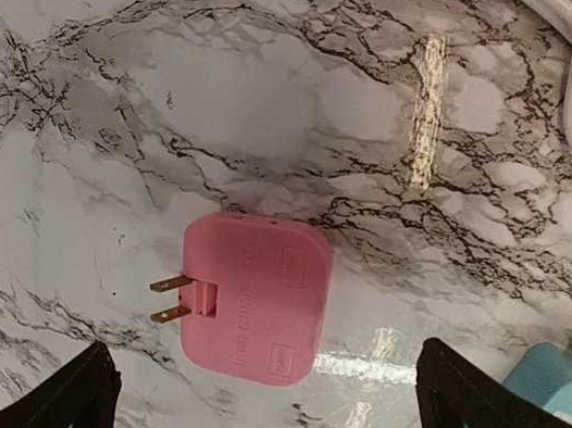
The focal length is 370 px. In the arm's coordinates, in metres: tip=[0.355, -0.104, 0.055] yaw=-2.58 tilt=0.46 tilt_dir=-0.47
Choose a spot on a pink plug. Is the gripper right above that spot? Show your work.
Pink plug: at (250, 300)
Spot straight below the gripper: (288, 321)
Error right in the picture ≈ -0.013 m
Error up in the picture ≈ 0.007 m
Picture right, in the arm's axes = (cos(yaw), sin(yaw)) = (cos(-2.58), sin(-2.58)) = (-0.846, -0.533)
Picture up, in the arm's axes = (-sin(yaw), cos(yaw)) = (0.533, -0.846)
Move = error right × picture right + error up × picture up = -0.013 × (-0.846, -0.533) + 0.007 × (0.533, -0.846) = (0.015, 0.001) m
Goal = tip + move = (0.355, -0.104) + (0.015, 0.001) = (0.370, -0.103) m
Distance to move = √(0.015² + 0.001²) = 0.015 m
Lined up (within 0.02 m)? 0.015 < 0.02, so yes
